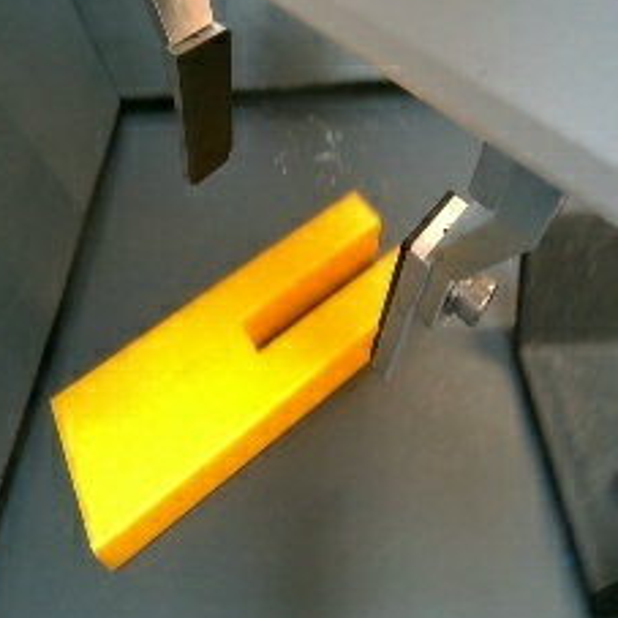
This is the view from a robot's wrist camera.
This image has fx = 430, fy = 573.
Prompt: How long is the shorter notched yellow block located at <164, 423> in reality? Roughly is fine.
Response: 6 inches

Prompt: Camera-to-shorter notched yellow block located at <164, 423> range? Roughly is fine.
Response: 6 inches

